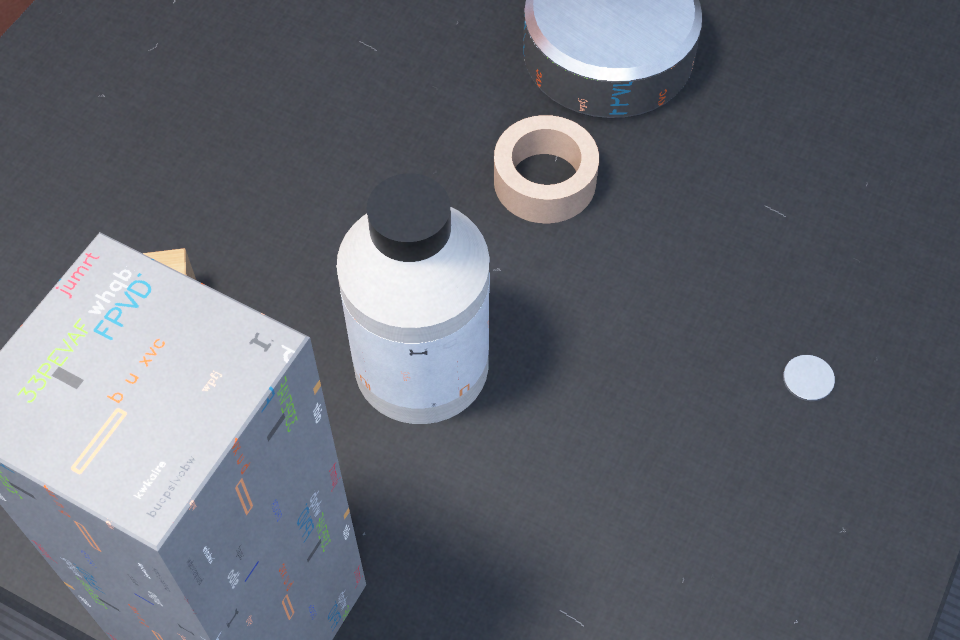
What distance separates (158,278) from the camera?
1.189 feet

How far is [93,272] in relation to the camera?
14.30 inches

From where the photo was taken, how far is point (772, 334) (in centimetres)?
58.4

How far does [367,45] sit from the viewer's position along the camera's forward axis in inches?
26.30

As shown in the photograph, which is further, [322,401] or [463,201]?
[463,201]

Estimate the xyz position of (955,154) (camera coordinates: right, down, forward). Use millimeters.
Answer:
(226, -79, 633)

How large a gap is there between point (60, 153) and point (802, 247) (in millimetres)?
351

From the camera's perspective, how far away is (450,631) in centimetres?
51.7

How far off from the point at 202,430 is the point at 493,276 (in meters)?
0.275

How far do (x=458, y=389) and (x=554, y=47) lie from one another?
179mm

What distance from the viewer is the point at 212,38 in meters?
0.670

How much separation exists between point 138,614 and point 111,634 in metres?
0.079

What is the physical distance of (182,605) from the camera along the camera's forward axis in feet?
1.198

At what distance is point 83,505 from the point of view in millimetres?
329

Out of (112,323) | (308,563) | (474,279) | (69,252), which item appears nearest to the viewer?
(112,323)

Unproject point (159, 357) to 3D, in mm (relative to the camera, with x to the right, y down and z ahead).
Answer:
(-84, 10, 350)

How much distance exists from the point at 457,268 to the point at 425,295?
0.051 feet

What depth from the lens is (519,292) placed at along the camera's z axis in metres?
0.595

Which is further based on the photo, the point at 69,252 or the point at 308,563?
the point at 69,252

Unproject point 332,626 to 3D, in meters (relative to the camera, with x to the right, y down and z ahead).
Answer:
(-0.056, 0.117, 0.506)

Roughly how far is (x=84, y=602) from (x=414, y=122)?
0.287 meters

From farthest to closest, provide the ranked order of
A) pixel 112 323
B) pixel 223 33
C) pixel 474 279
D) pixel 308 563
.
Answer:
pixel 223 33 > pixel 474 279 > pixel 308 563 > pixel 112 323
